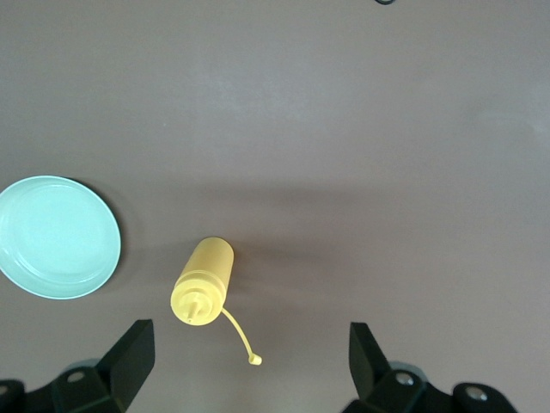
Question: Work out how far the gripper fingertips are from the yellow squeeze bottle at (203, 280).
(1) 9.4 inches (2) 4.7 inches
Answer: 1

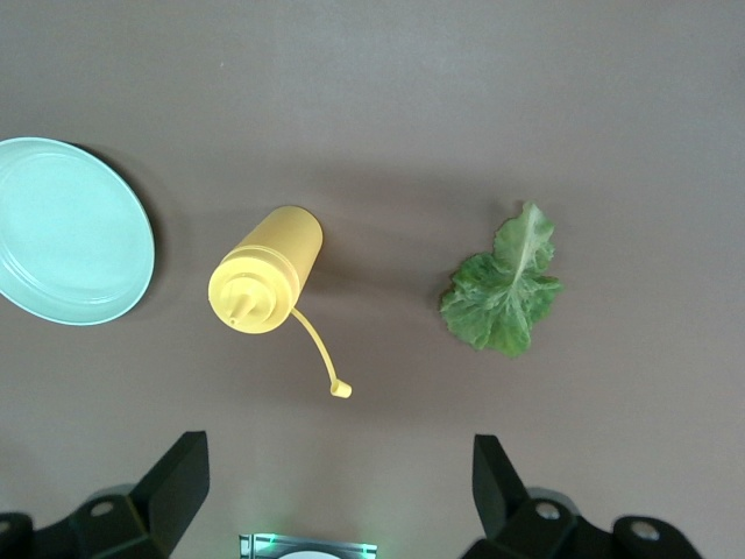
Question: Work out how far the gripper fingertips are from the yellow squeeze bottle.
(1) 29.4 inches (2) 3.5 inches (3) 7.2 inches (4) 14.5 inches
Answer: 3

